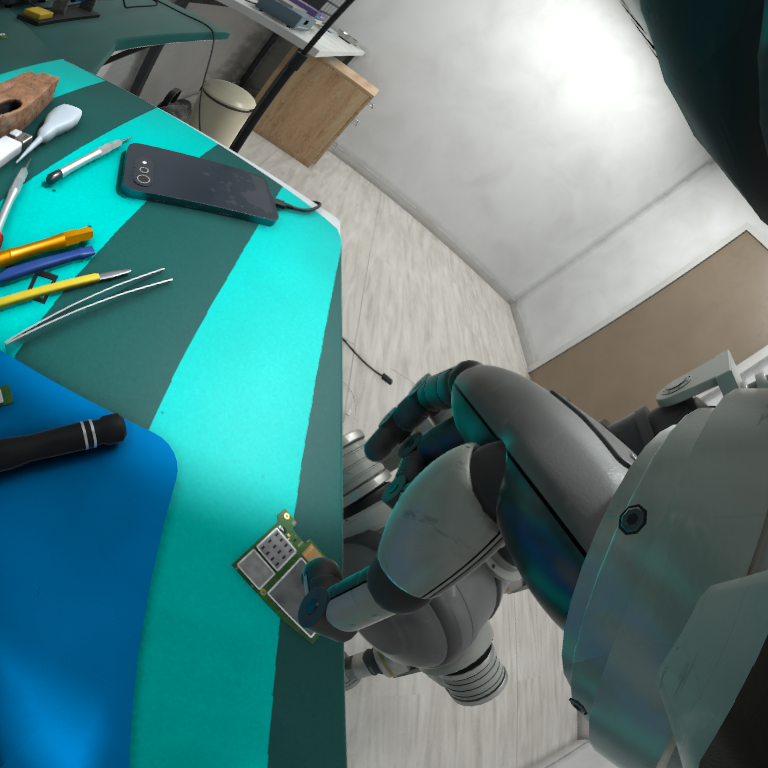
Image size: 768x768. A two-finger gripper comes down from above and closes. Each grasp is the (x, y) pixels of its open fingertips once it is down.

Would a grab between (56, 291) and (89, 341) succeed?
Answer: Yes

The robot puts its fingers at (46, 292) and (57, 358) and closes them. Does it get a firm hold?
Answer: Yes

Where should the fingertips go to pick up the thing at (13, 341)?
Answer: [[81, 288], [105, 324]]

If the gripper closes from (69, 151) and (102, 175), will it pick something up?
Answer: Yes

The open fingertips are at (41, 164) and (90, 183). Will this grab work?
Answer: Yes

